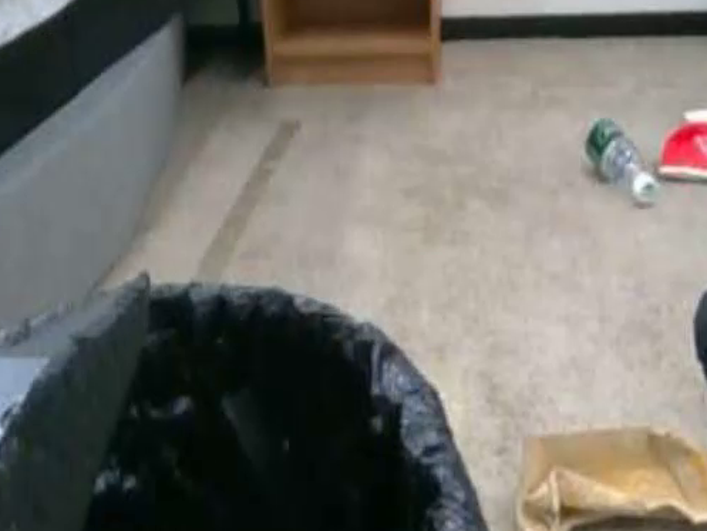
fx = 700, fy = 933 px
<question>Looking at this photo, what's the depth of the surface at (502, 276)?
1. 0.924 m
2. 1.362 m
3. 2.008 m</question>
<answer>1</answer>
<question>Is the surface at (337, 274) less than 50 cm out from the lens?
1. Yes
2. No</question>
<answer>2</answer>
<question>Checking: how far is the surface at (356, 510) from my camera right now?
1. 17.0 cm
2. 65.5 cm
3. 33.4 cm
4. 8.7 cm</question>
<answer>3</answer>
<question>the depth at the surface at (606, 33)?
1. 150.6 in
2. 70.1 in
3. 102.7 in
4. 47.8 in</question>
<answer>2</answer>
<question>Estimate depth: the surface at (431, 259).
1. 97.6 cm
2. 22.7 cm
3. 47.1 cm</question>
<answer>1</answer>
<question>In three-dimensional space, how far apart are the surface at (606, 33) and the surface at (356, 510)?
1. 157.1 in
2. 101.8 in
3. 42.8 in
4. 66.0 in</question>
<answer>4</answer>
